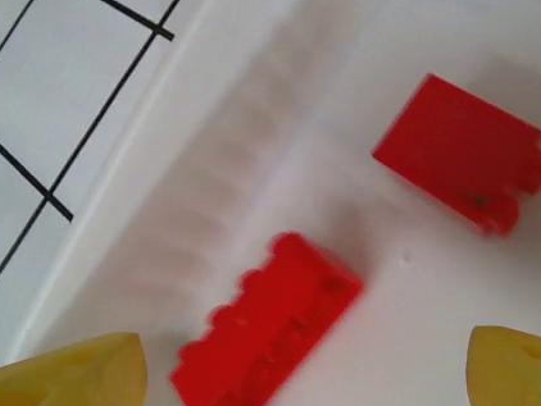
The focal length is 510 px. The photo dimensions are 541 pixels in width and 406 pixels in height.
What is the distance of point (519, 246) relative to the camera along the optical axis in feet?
0.524

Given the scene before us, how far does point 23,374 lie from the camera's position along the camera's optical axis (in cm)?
7.6

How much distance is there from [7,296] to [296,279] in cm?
17.0

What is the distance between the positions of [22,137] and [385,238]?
0.204 meters

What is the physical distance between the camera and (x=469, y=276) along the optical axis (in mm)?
165

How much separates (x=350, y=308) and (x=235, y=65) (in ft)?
0.307

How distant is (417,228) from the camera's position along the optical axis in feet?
0.576

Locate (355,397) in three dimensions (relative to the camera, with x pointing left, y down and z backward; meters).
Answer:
(-0.029, 0.066, -0.174)

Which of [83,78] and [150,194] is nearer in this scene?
[150,194]

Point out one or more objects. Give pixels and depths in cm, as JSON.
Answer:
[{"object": "white tray", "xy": [305, 12], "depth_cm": 18.6}]

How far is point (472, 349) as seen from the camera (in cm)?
9.1

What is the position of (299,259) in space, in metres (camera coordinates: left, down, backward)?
(-0.009, 0.018, -0.161)

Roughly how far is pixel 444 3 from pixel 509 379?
0.153 meters

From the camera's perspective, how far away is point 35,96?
278 millimetres

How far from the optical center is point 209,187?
190 mm

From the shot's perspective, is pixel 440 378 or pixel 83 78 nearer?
pixel 440 378

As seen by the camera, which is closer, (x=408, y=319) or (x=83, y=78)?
(x=408, y=319)

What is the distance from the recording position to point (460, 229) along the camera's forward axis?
0.169 m
